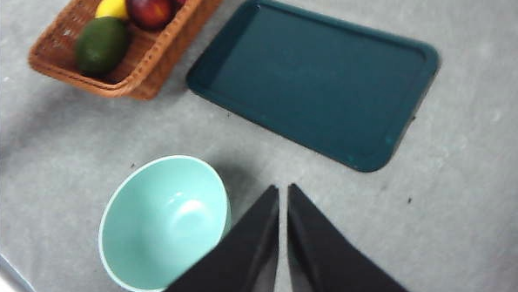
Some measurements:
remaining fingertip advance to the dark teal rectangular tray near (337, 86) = 30.6 centimeters.
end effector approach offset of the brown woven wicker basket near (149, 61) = 32.2 centimeters.
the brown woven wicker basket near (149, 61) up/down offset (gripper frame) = Down by 4.3 centimeters.
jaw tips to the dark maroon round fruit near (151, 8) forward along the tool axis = 41.0 centimeters.
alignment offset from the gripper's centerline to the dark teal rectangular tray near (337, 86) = Right by 6.2 centimeters / down by 6.8 centimeters.
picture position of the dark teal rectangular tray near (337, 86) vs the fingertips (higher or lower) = Higher.
